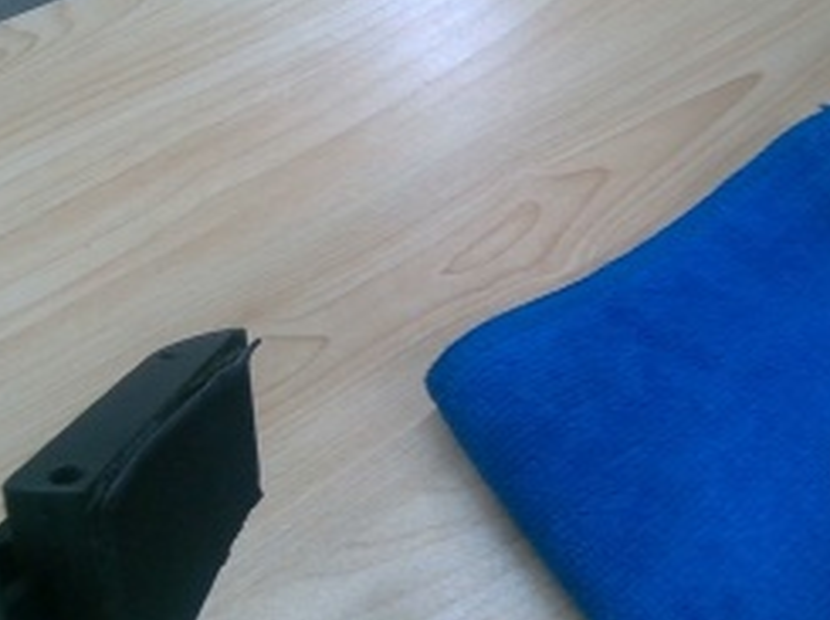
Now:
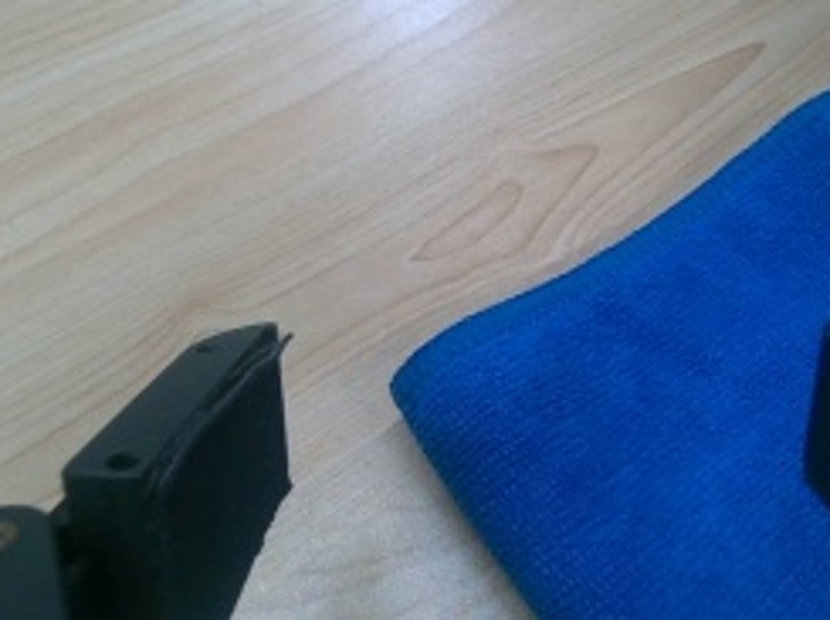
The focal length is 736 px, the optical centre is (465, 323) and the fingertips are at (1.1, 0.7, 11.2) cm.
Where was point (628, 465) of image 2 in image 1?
[636, 446]
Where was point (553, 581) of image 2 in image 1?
[570, 543]
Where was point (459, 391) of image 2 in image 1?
[485, 381]
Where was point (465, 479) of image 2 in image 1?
[492, 457]
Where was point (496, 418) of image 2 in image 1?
[518, 404]
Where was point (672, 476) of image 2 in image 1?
[676, 456]
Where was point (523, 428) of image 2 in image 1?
[542, 413]
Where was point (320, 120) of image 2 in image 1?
[358, 151]
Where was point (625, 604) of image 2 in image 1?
[634, 563]
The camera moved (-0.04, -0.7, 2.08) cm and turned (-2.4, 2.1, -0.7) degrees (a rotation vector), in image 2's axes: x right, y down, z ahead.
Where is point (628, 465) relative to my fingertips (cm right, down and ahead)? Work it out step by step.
In image 1: (636, 446)
Lens distortion: small
Corrected for the turn = (636, 446) rotated by (2.4, -2.1, 0.7) degrees = (606, 416)
Parallax in y = 416 − 465 = -49 px
Pixels from centre = 416 − 323 = 93 px
Depth = (focal length × move down − pixels from centre × move ahead) ÷ parallax = (736 × (-0.7) − 93 × 2.08) ÷ (-49) = (-515.2 − 193.44) ÷ (-49) = -708.64 ÷ (-49) = 14.5 cm
Right of the camera = (x − centre x) × depth ÷ focal length = (628 − 465) × 14.5 ÷ 736 = 3.2 cm
Down from the camera = (y − centre y) × depth ÷ focal length = (465 − 323) × 14.5 ÷ 736 = 2.8 cm
From the fingertips = (right, down, depth) − fingertips = (3.2, 2.8, 14.5) − (1.1, 0.7, 11.2) = (2.1, 2.1, 3.3) cm
Between the fingers? no
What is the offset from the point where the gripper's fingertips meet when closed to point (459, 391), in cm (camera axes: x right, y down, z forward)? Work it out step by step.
In image 1: (485, 381)
Lens distortion: small
Corrected for the turn = (485, 381) rotated by (2.4, -2.1, 0.7) degrees = (457, 350)
Parallax in y = 350 − 391 = -41 px
Pixels from centre = 350 − 323 = 27 px
Depth = (focal length × move down − pixels from centre × move ahead) ÷ parallax = (736 × (-0.7) − 27 × 2.08) ÷ (-41) = (-515.2 − 56.16) ÷ (-41) = -571.36 ÷ (-41) = 13.9 cm
Right of the camera = (x − centre x) × depth ÷ focal length = (459 − 465) × 13.9 ÷ 736 = -0.1 cm
Down from the camera = (y − centre y) × depth ÷ focal length = (391 − 323) × 13.9 ÷ 736 = 1.3 cm
From the fingertips = (right, down, depth) − fingertips = (-0.1, 1.3, 13.9) − (1.1, 0.7, 11.2) = (-1.2, 0.6, 2.7) cm
Between the fingers? no
